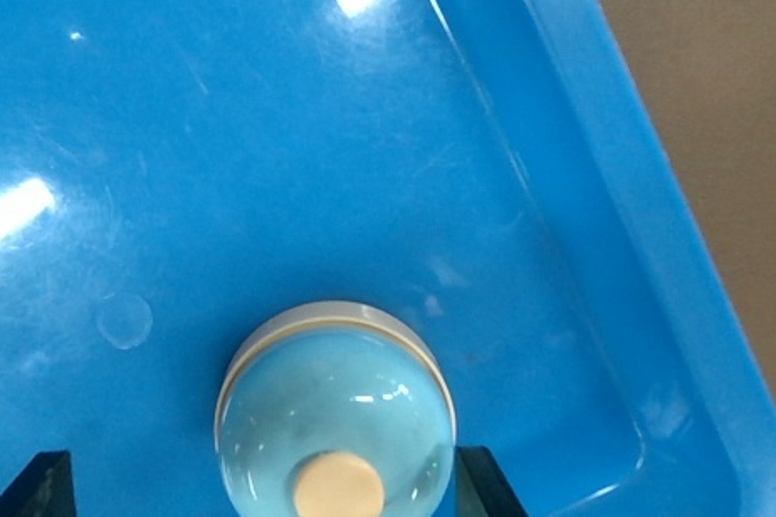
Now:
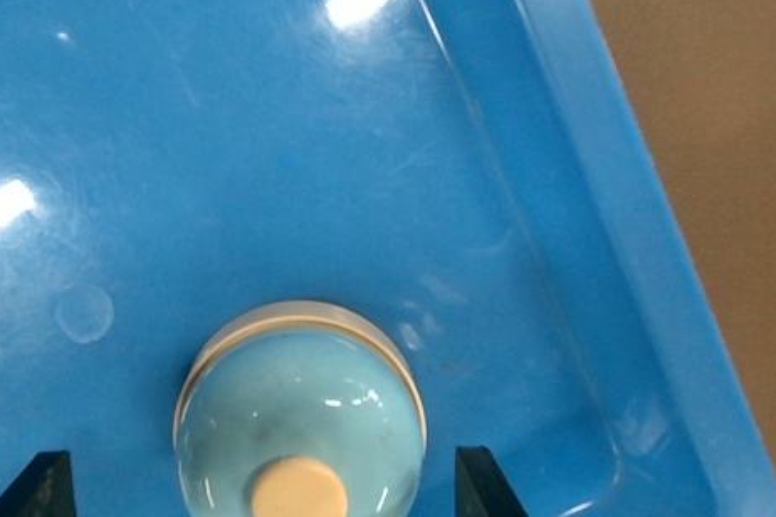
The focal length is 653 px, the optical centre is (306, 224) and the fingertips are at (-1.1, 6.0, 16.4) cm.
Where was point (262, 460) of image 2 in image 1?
[302, 456]
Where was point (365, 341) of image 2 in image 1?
[392, 338]
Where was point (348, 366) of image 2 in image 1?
[378, 363]
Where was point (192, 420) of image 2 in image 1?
[232, 419]
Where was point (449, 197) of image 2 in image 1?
[461, 178]
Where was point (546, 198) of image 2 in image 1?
[554, 174]
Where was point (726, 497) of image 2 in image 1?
[749, 478]
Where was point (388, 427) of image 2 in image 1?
[419, 419]
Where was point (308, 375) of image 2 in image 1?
[340, 373]
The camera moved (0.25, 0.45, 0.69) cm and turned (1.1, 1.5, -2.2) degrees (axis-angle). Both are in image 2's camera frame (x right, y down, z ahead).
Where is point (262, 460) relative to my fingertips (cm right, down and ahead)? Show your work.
Same point in image 1: (302, 456)
Lens distortion: small
Without the rotation = (302, 456) rotated by (-1.1, -1.5, 2.2) degrees = (276, 470)
Shift in x = 276 − 262 = 14 px
Pixels from centre = 276 − 306 = -30 px
Depth = (focal length × move right − pixels from centre × move ahead) ÷ shift = (653 × 0.25 − (-30) × 0.69) ÷ 14 = (163.25 − (-20.7)) ÷ 14 = 183.95 ÷ 14 = 13.1 cm
Right of the camera = (x − centre x) × depth ÷ focal length = (262 − 306) × 13.1 ÷ 653 = -0.9 cm
Down from the camera = (y − centre y) × depth ÷ focal length = (460 − 224) × 13.1 ÷ 653 = 4.7 cm
From the fingertips = (right, down, depth) − fingertips = (-0.9, 4.7, 13.1) − (-1.1, 6.0, 16.4) = (0.2, -1.3, -3.3) cm
Would the fingertips close on that exact spot? maybe
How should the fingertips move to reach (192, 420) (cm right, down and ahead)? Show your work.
Same point in image 1: (232, 419)
Lens distortion: small, but the parallax is too slight for a reliable depth
Depth ≈ 15.0 cm
Right of the camera = (x − centre x) × depth ÷ focal length = (192 − 306) × 15.0 ÷ 653 = -2.6 cm
Down from the camera = (y − centre y) × depth ÷ focal length = (420 − 224) × 15.0 ÷ 653 = 4.5 cm
From the fingertips = (right, down, depth) − fingertips = (-2.6, 4.5, 15.0) − (-1.1, 6.0, 16.4) = (-1.5, -1.5, -1.4) cm
Would the fingertips close on that exact spot? maybe
